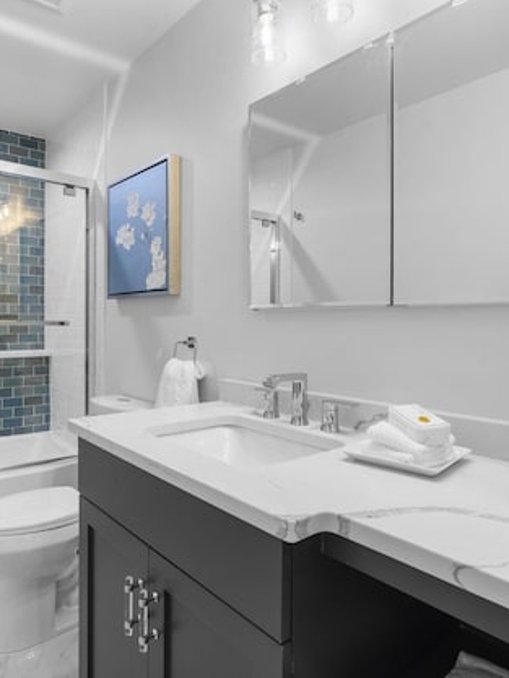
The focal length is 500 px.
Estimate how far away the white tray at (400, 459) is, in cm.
97.9
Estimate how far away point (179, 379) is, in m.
1.873
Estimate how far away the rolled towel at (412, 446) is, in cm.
96.3
